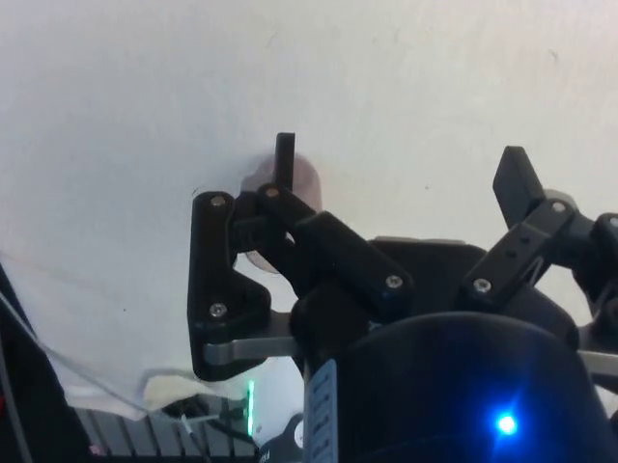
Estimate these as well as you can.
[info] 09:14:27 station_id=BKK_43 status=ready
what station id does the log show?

BKK_43

So how far away from us is the spot at pixel x=98, y=292 in this picture in cm? No need to be exact.

About 69 centimetres

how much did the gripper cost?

can't tell from the photo

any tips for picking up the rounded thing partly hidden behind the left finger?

center the open gripper over it first

how about the point at pixel x=307, y=179, is it farther than 24 centimetres from the camera
Yes or no?

Yes

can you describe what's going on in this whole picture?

a black robot gripper with its fingers spread is seen from above a mostly bare white surface. a pale pinkish rounded object sits partly hidden behind the left finger, and a blue light glows on the gripper's body. past the edge of the surface at the bottom left there are some cables, a green glowing strip and a dark slatted area.

Please report the distance between the lens and the spot at pixel x=213, y=431. I need it in cm. No need to be exact.

About 94 centimetres

